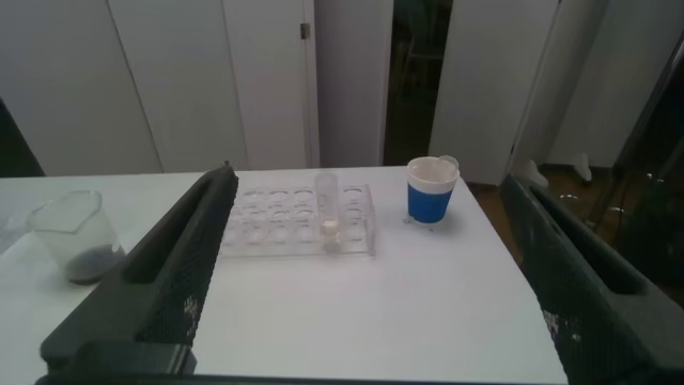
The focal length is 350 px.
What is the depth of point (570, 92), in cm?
172.1
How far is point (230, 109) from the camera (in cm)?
140.9
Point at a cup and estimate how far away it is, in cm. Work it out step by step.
Pixel: (433, 171)
Opposite edges: (433, 157), (433, 222)
Size in pixels = 222 - 157 = 65 px
Actual size ≈ 10.2 cm
Depth = focal length · actual size / size in pixels = 350 · 10.2 / 65 = 54.9 cm
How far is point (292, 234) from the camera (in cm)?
50.5
